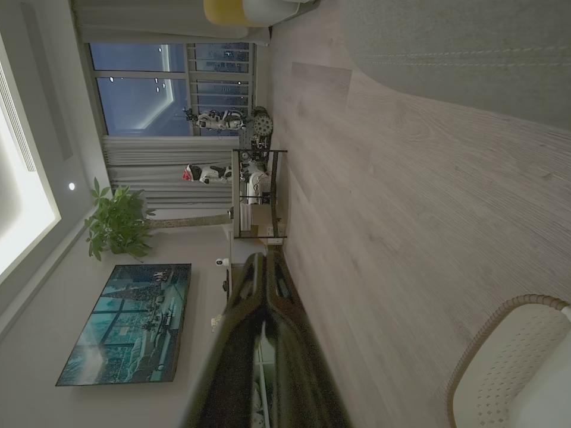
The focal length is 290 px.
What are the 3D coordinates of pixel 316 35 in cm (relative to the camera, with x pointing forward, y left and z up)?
(159.6, -16.6, 95.2)

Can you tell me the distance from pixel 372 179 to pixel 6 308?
10.280ft

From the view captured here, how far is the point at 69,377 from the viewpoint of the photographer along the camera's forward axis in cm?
184.3

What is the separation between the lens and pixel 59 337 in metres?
2.130

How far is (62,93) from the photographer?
3.206 meters

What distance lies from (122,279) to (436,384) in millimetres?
2646

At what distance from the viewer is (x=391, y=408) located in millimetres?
969

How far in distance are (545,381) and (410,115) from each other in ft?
2.093

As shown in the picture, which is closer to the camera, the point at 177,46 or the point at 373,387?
the point at 373,387

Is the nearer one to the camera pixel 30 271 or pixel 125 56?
pixel 30 271

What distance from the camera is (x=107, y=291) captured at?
248.7cm

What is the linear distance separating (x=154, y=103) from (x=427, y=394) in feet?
12.839

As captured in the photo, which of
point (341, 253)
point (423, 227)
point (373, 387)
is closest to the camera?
point (423, 227)

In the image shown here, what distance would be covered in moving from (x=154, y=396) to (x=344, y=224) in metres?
1.626

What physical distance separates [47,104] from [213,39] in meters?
1.998

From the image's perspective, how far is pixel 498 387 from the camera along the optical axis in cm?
45.8

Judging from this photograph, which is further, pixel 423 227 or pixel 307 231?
pixel 307 231

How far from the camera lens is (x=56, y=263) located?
9.166ft

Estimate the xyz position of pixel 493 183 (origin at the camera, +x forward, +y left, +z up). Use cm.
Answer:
(57.5, -38.4, 5.6)

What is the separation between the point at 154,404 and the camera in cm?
176.3

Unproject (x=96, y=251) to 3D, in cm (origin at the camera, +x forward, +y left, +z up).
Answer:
(294.0, 197.0, -39.8)

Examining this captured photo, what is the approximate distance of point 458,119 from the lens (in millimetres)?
655

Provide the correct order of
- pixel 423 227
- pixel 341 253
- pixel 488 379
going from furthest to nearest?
1. pixel 341 253
2. pixel 423 227
3. pixel 488 379
